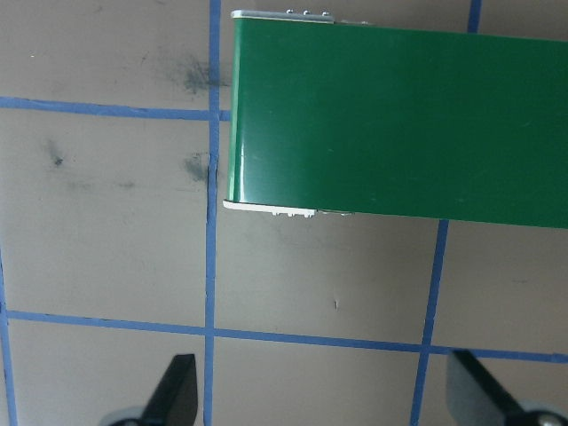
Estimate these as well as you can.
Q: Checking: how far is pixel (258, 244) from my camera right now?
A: 0.437 m
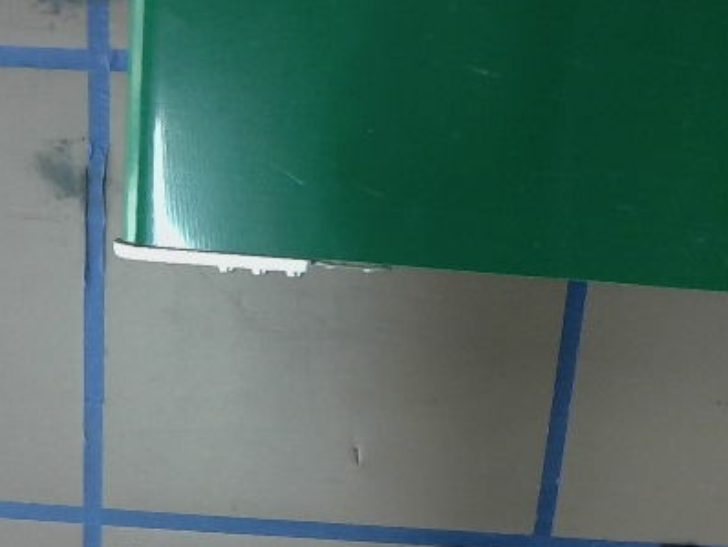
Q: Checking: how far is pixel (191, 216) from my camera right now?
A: 0.338 m
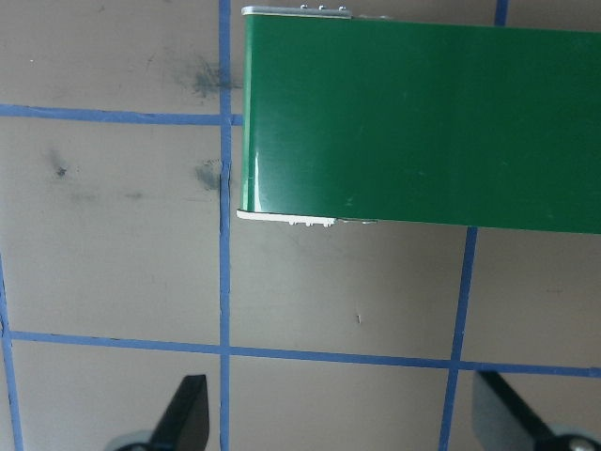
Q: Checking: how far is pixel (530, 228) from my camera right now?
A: 0.340 m
